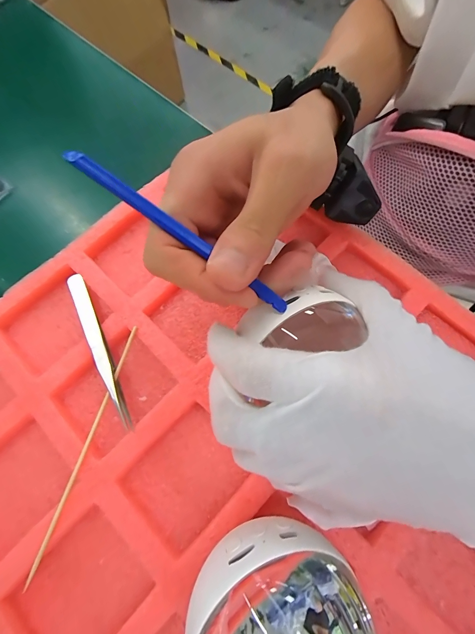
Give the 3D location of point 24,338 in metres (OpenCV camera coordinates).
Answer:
(-0.150, 0.015, 0.202)

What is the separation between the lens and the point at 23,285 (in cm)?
20.6

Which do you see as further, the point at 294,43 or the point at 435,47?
the point at 294,43

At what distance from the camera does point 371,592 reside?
14.7 centimetres

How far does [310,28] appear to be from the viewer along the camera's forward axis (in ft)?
4.948

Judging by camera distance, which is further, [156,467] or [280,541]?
[156,467]

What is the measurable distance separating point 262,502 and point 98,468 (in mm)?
98

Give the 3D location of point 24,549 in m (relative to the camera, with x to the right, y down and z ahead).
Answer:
(-0.116, 0.126, 0.156)

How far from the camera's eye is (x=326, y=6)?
61.96 inches

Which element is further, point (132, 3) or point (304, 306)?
point (132, 3)

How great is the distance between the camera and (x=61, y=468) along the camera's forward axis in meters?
0.176

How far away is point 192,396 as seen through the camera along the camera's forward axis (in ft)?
0.586

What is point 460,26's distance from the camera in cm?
20.8

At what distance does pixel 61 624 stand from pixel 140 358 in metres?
0.147

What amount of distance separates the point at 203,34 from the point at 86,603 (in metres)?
2.125

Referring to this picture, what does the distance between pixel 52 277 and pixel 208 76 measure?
1681mm

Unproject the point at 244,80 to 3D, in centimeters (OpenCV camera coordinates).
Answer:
(3.6, -117.9, 142.7)

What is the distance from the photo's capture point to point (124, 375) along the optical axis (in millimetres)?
194

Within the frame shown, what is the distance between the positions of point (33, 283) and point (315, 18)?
84.90 inches

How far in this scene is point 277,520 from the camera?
133 mm

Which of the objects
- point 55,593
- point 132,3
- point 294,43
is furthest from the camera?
point 294,43

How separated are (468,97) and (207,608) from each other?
362mm

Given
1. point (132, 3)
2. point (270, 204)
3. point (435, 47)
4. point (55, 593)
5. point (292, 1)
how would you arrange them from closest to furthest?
point (270, 204), point (55, 593), point (435, 47), point (132, 3), point (292, 1)
